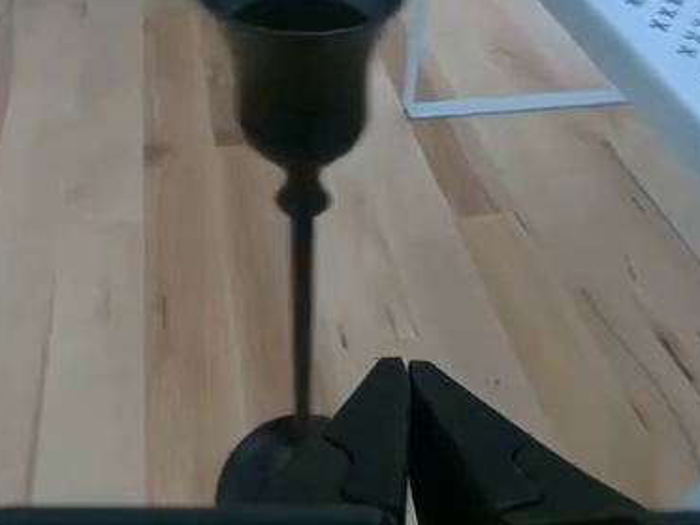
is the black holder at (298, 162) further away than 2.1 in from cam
yes

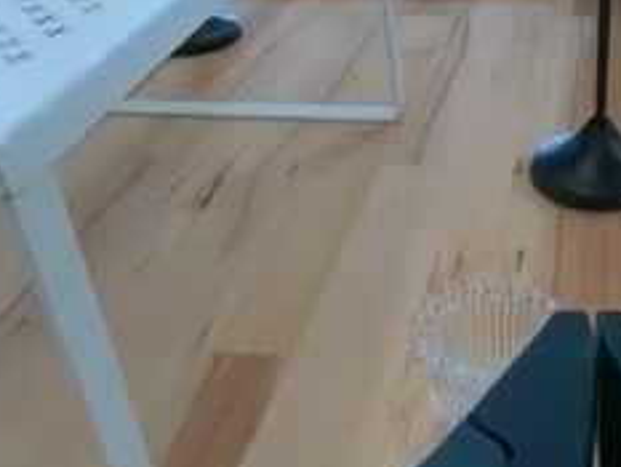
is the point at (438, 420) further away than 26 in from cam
no

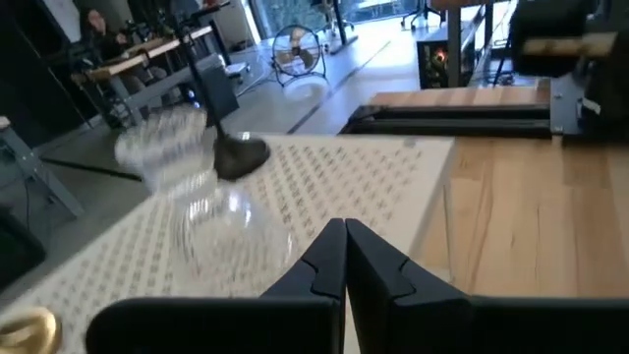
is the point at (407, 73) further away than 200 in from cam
no

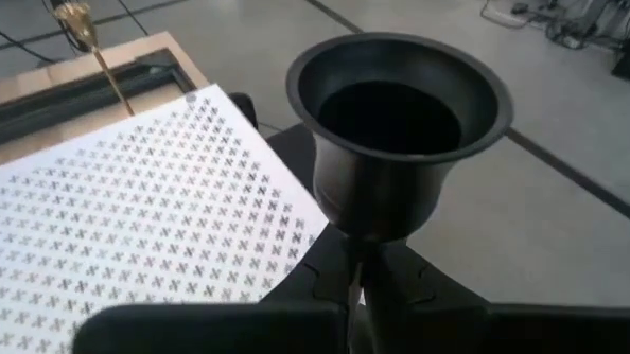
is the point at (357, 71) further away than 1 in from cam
yes

